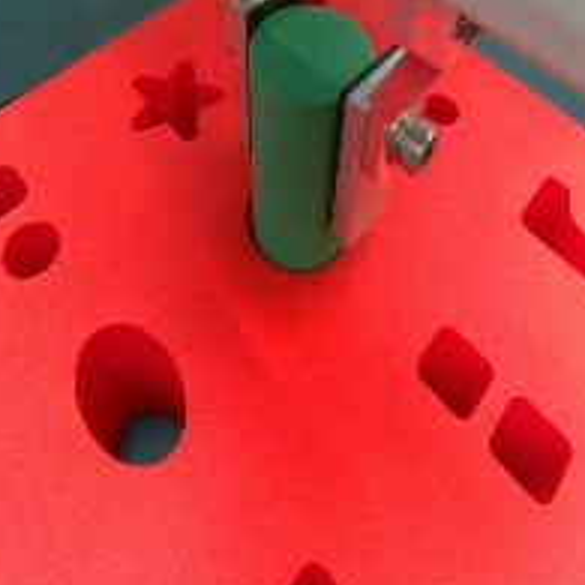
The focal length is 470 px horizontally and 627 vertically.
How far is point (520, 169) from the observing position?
0.173 meters

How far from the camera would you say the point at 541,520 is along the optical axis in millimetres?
118

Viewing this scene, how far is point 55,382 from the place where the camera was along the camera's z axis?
12.7 centimetres

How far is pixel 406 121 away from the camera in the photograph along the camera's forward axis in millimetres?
109

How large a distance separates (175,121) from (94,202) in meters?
0.053

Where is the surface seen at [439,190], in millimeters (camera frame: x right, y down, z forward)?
(52, -27, 166)

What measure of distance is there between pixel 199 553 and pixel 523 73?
10.89 inches

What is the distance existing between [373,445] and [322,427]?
0.014 metres

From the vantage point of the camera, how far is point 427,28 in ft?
0.303

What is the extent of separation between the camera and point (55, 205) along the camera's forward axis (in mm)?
154

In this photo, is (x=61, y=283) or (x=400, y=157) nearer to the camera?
(x=400, y=157)

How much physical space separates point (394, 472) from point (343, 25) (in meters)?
0.089

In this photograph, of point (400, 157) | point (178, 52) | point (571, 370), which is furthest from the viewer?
point (178, 52)

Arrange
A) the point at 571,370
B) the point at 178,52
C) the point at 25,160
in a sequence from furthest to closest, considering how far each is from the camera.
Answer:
the point at 178,52 > the point at 25,160 > the point at 571,370

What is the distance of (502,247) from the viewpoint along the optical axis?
156 millimetres

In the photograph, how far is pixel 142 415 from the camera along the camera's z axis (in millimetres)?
160

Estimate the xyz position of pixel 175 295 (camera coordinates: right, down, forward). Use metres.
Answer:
(-0.035, 0.001, 0.141)

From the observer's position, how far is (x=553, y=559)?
11.4 cm

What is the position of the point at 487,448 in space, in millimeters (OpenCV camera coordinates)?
(51, 31, 126)

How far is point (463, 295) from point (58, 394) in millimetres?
120

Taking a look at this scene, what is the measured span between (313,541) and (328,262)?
0.203 ft

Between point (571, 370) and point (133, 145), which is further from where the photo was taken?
point (133, 145)

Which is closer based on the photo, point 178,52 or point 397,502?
point 397,502
